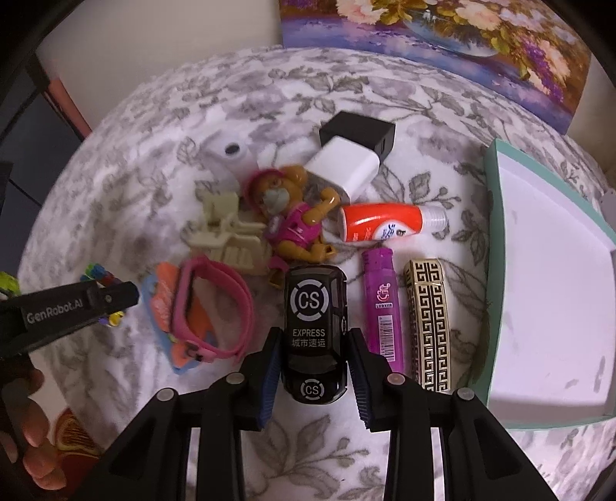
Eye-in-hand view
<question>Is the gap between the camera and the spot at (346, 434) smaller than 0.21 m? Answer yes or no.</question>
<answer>Yes</answer>
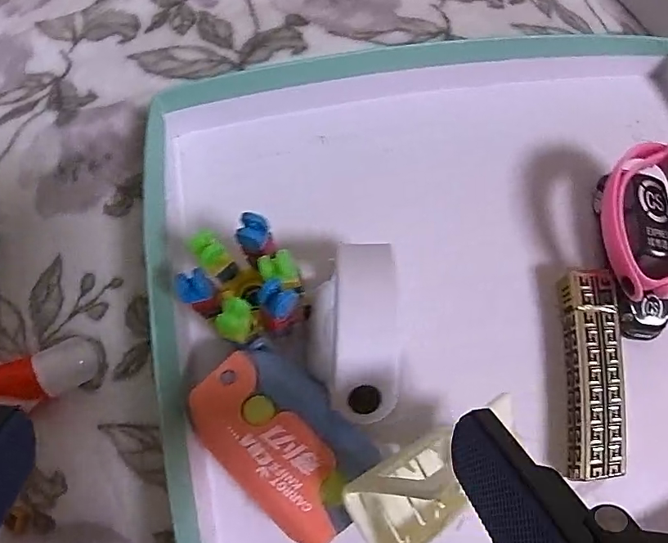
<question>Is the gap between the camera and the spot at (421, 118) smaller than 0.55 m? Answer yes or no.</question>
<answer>Yes</answer>
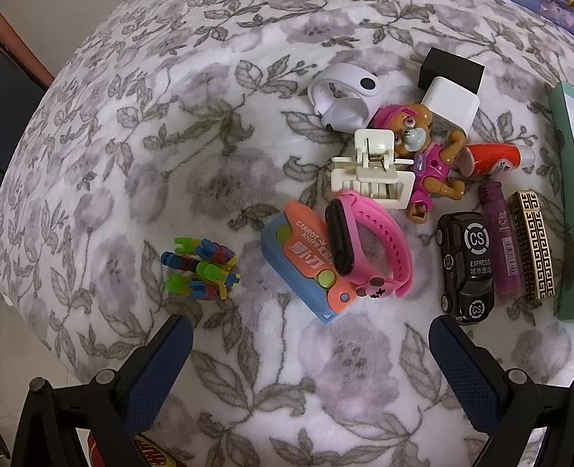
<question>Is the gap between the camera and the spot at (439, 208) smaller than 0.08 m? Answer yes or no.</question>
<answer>No</answer>
